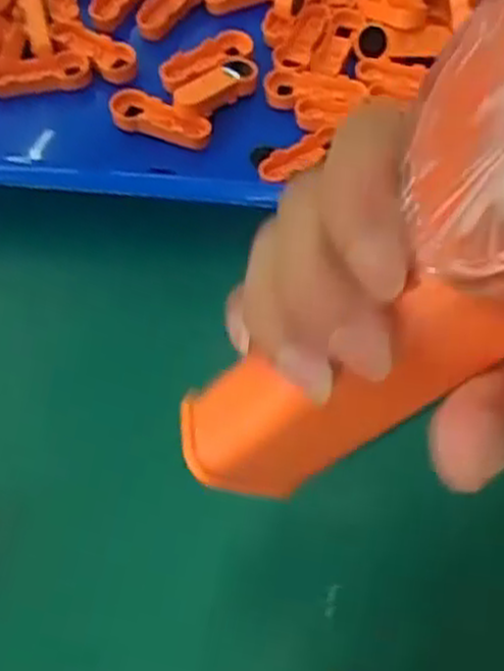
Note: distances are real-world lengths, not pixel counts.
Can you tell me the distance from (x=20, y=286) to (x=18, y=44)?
0.463 feet

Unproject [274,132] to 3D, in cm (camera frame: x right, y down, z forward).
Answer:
(1.3, -10.2, 42.8)

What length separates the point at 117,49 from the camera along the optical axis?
0.435m

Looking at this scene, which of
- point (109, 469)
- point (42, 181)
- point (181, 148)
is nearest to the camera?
point (109, 469)

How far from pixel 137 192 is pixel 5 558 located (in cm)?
16.6

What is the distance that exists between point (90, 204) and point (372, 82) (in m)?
0.156

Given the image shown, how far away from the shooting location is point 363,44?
43.1 centimetres

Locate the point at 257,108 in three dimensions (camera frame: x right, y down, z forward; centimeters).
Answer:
(0.4, -11.4, 43.1)

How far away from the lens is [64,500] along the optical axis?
1.095 ft

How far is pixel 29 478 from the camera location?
0.335 metres

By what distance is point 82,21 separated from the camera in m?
0.446

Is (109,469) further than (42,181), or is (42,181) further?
(42,181)

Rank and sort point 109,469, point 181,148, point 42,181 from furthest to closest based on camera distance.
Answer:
point 181,148 > point 42,181 > point 109,469

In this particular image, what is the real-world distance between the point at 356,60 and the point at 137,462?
0.235m

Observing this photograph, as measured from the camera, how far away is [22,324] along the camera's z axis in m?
0.366

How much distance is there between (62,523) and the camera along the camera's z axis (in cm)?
33.1

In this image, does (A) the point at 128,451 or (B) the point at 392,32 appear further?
(B) the point at 392,32

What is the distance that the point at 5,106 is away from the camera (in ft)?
1.409

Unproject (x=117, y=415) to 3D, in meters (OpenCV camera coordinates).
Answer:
(-0.057, 0.035, 0.349)

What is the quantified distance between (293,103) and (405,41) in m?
0.066

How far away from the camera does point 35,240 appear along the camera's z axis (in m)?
0.375

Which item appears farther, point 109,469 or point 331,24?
point 331,24

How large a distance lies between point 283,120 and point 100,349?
154 mm
